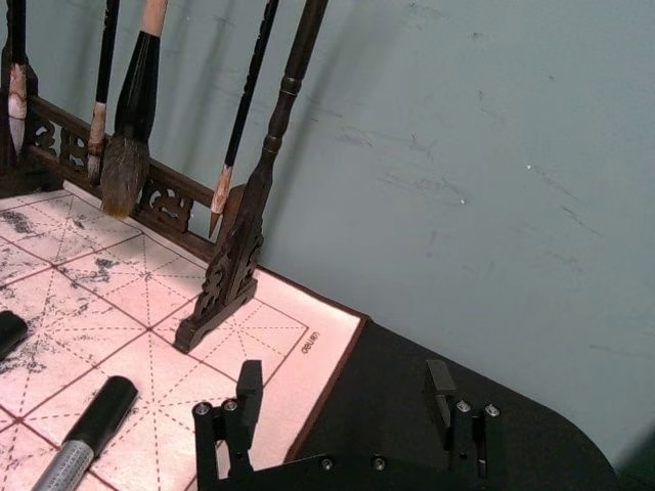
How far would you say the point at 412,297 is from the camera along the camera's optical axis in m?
0.423

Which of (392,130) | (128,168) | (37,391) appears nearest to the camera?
(37,391)

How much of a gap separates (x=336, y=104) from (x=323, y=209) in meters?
0.103

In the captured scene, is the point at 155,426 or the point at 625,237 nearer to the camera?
the point at 155,426

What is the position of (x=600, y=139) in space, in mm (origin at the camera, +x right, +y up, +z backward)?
(231, 89, -334)

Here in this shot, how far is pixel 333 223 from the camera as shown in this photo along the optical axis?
0.419 m

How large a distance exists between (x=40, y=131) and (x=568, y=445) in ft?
1.904

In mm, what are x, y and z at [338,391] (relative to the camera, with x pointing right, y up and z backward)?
(11, -117, -324)

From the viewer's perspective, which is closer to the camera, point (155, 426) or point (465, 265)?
point (155, 426)

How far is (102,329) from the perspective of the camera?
0.967ft

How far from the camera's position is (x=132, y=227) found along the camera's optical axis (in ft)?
1.382

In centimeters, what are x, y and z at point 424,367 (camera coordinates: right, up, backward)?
(9.5, -11.7, -38.5)

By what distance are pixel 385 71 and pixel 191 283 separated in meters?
0.263

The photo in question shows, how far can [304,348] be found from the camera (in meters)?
0.354

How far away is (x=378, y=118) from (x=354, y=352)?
0.718ft

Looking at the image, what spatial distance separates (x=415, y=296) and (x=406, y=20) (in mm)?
259

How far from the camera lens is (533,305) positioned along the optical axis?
39.3cm

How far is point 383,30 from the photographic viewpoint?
1.150 ft

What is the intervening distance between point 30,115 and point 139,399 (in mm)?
270

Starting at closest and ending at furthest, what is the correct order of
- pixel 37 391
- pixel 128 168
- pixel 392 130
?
pixel 37 391
pixel 128 168
pixel 392 130

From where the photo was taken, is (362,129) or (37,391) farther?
(362,129)

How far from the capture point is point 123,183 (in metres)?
0.304

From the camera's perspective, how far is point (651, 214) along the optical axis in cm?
34.2
